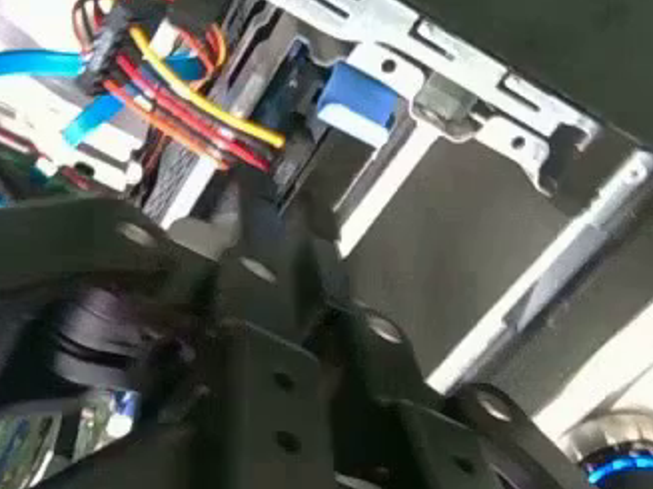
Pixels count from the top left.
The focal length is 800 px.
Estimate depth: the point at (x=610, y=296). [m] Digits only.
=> 0.193
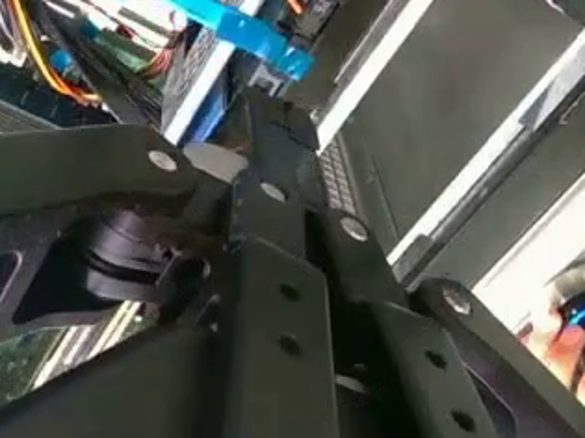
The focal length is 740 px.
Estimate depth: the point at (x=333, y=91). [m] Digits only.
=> 0.220
